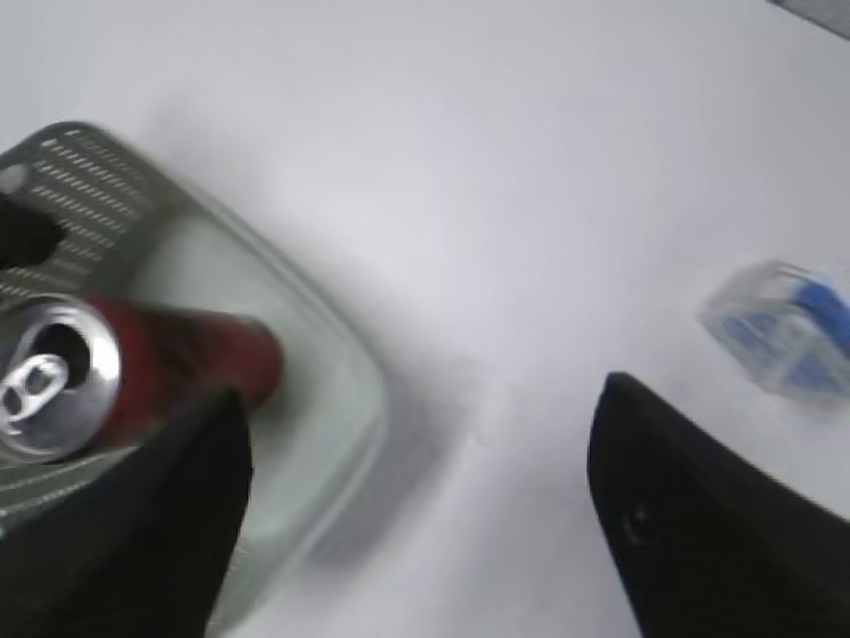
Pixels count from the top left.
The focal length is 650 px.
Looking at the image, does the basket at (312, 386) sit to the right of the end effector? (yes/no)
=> no
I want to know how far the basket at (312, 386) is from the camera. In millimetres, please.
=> about 396 millimetres
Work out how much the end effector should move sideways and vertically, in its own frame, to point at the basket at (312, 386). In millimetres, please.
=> 62 millimetres to the left, 141 millimetres down
